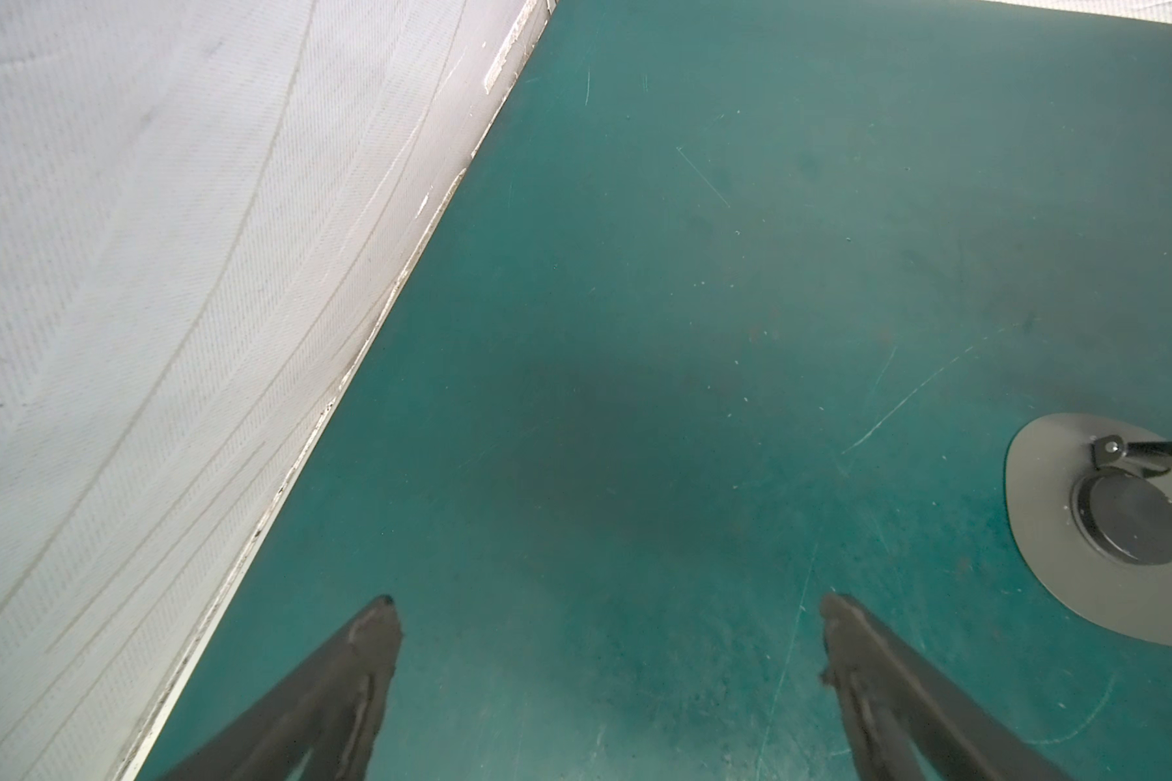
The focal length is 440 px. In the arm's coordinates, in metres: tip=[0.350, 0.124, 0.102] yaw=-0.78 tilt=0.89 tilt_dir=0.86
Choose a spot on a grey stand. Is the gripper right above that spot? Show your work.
Grey stand: pixel (1100, 567)
Spot straight below the gripper: (627, 613)
Error right in the image ≈ 0.190 m
Error up in the image ≈ 0.015 m
Image right, in the arm's axes = (cos(yaw), sin(yaw)) = (cos(-0.78), sin(-0.78)) = (0.711, -0.703)
Image up, in the arm's axes = (-sin(yaw), cos(yaw)) = (0.703, 0.711)
Move = error right · image right + error up · image up = 0.190 · (0.711, -0.703) + 0.015 · (0.703, 0.711) = (0.146, -0.123) m
New position = tip + move = (0.350, 0.124) + (0.146, -0.123) = (0.496, 0.001) m
Length of the move = √(0.146² + (-0.123)²) = 0.191 m
Lined up (within 0.02 m)? 0.191 ≥ 0.02, so no
